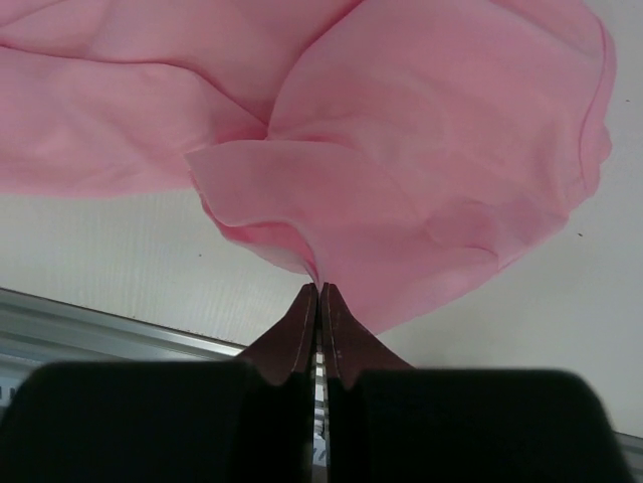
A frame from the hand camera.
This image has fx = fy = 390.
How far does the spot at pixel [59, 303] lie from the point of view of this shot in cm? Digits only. 31.2
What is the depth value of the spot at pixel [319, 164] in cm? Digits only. 22.7
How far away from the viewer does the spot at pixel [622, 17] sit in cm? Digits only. 23.6
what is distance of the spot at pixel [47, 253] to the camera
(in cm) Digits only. 29.1
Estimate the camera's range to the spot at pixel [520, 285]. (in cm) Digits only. 32.0
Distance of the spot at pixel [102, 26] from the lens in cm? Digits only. 22.0
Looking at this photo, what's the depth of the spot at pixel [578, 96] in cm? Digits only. 23.7
